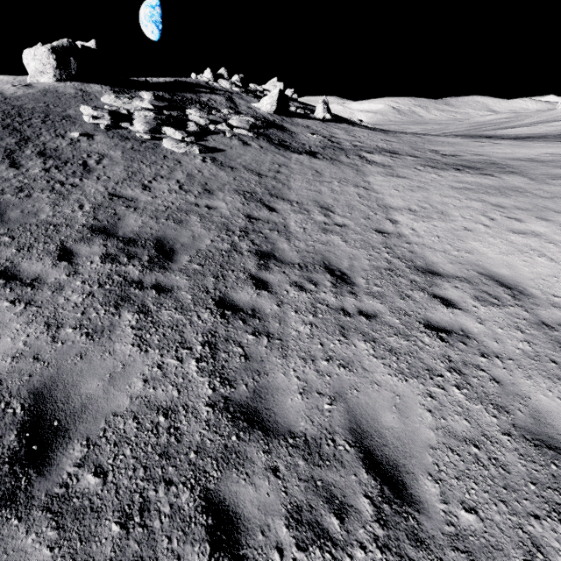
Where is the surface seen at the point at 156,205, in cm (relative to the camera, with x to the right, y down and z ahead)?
(-376, -227, 849)

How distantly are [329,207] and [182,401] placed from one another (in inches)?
323

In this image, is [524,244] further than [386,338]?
Yes

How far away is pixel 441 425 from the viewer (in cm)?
396

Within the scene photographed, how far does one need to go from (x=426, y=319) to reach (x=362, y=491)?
360 cm

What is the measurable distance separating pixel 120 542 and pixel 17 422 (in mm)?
1970

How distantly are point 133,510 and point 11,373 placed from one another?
2.62 metres

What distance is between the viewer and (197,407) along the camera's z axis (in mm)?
3820

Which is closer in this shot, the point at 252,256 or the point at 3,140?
the point at 252,256

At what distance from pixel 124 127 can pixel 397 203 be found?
43.8 ft

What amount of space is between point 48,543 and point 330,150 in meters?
19.1

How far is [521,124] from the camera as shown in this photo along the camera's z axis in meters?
50.4

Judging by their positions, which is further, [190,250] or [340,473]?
[190,250]

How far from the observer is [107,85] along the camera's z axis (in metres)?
18.6

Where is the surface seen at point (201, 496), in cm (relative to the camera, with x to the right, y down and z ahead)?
(-86, 234, 304)

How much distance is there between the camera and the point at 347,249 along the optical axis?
25.7 feet

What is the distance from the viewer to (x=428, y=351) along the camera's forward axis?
5.05 metres

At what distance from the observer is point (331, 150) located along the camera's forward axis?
17641 millimetres

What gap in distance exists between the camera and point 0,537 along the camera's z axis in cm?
259

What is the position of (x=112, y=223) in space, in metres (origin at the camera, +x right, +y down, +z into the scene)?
(-4.36, -1.47, 7.28)

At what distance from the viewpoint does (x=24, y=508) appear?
2770 mm

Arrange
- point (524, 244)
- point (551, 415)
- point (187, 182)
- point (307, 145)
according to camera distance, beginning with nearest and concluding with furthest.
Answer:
point (551, 415) < point (524, 244) < point (187, 182) < point (307, 145)

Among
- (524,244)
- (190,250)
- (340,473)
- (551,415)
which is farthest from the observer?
(524,244)
